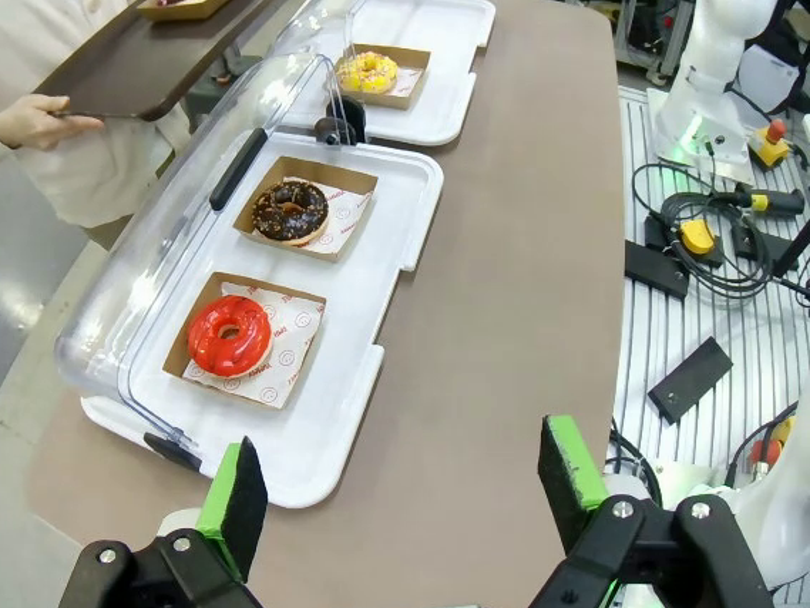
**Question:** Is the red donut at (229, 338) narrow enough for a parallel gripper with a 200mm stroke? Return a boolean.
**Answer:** True

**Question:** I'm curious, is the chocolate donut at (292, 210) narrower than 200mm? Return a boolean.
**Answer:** True

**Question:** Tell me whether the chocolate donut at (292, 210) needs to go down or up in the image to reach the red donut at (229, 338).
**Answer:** Down.

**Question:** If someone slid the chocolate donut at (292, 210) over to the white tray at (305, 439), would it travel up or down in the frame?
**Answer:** Down.

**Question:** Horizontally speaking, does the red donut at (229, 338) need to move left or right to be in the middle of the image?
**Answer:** Right.

